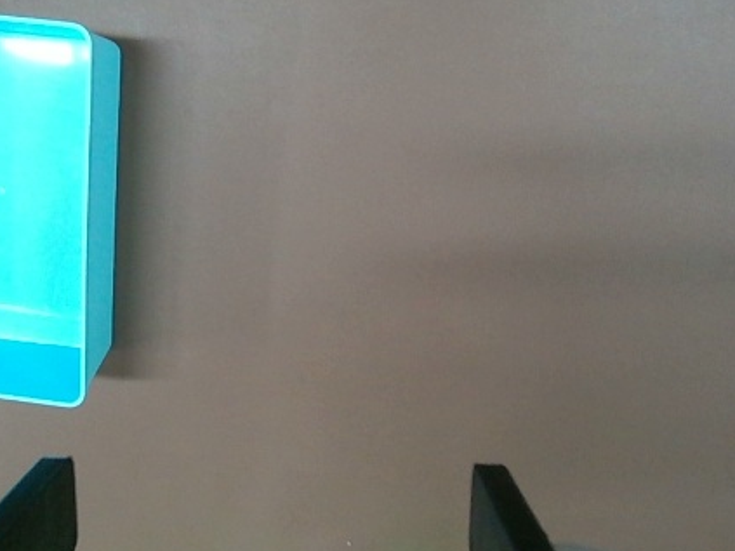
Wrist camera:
At what distance from the camera does the surface at (216, 437) appear? Reply in plain English.
Looks like 0.697 m.
distance from camera to the teal bin @ (103, 223)? Reply in plain English.
Somewhere near 0.584 m.
Find the depth of the surface at (619, 334). Reply in plain English.
The depth is 0.680 m.
Estimate the distance from the camera to the surface at (235, 473). Reply in plain English.
That's 0.710 m.
How far into the scene is the surface at (322, 391), counting from the camera? Reply in plain English.
0.686 m, roughly.
Depth estimate for the surface at (207, 139), please. Reply in plain English.
Around 0.609 m.
